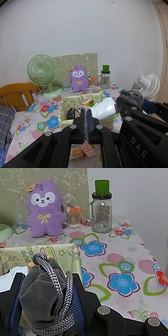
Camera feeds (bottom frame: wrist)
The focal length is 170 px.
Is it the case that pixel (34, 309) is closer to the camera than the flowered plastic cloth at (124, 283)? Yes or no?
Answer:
yes
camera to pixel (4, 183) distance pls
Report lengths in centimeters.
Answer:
The camera is 61.7cm from pixel (4, 183).
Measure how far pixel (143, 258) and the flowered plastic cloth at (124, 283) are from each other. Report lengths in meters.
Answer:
~0.126m
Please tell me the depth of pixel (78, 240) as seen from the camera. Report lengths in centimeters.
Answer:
Approximately 58.8cm.
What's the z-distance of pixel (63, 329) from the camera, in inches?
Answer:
It's 3.7in away.
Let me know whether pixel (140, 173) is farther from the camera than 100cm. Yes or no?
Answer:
no
